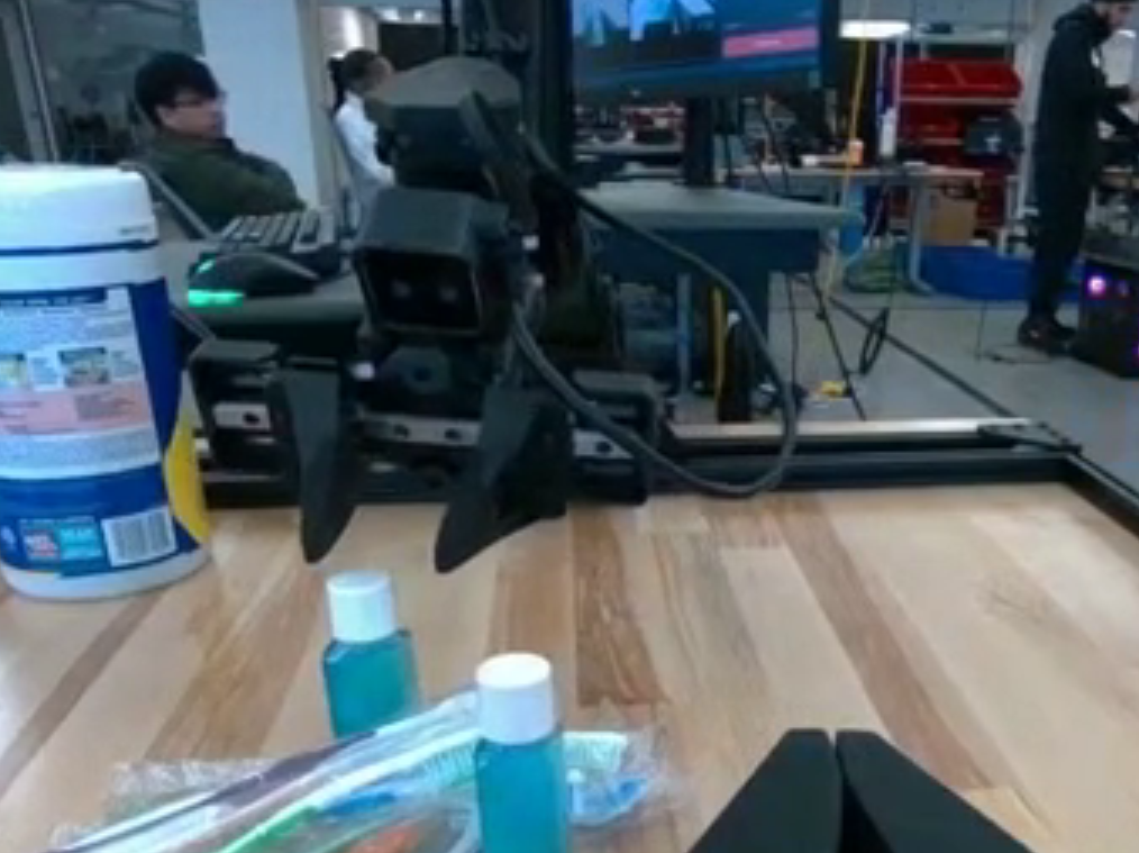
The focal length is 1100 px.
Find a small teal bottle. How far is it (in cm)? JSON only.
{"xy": [520, 783], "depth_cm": 33.4}
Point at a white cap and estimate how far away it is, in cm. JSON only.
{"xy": [513, 682], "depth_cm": 32.5}
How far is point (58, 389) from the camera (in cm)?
54.3
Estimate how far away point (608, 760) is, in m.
0.39
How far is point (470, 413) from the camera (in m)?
0.44
